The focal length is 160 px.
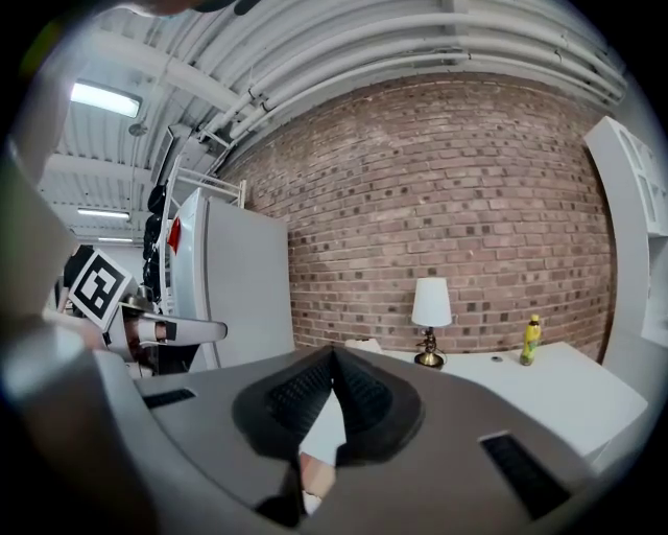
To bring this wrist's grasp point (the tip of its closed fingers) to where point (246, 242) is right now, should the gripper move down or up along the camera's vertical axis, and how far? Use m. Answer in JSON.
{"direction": "up", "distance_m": 0.172}

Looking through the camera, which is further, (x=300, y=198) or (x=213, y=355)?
(x=300, y=198)

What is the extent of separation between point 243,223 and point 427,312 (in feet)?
2.86

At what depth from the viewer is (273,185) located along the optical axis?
110.9 centimetres

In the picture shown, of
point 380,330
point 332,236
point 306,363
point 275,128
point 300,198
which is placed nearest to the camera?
point 306,363

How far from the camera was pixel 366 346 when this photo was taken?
2.287 ft

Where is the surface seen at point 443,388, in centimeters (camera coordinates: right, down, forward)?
(4.7, 5.3, 5.1)

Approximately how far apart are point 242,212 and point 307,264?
1.545 ft

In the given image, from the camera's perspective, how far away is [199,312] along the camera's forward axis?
0.46 m

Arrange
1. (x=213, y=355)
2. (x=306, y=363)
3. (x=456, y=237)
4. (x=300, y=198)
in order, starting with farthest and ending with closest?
1. (x=300, y=198)
2. (x=456, y=237)
3. (x=213, y=355)
4. (x=306, y=363)

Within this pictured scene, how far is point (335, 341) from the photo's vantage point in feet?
2.90

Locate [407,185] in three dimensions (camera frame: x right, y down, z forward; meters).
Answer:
(0.361, -0.419, 0.706)

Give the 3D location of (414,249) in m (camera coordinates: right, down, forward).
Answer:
(0.373, -0.090, 0.701)

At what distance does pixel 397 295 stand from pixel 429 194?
0.52 meters

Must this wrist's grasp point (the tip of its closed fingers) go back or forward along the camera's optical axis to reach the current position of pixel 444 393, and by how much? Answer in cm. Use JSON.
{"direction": "back", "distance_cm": 5.9}

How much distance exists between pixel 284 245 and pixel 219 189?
2.568 ft

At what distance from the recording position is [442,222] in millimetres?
644

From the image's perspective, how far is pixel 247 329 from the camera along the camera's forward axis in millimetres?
653

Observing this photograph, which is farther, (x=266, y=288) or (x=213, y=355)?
(x=266, y=288)

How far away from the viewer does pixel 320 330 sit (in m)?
0.93

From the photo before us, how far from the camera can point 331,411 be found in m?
0.39

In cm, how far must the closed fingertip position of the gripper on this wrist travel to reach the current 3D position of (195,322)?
15.5

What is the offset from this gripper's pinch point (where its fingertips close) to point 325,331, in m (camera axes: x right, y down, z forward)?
(-0.062, 0.333, 0.806)

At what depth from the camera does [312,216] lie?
0.95 m

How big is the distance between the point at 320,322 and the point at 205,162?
7.329ft

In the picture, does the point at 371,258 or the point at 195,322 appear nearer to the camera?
the point at 195,322

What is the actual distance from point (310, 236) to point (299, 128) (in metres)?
0.97
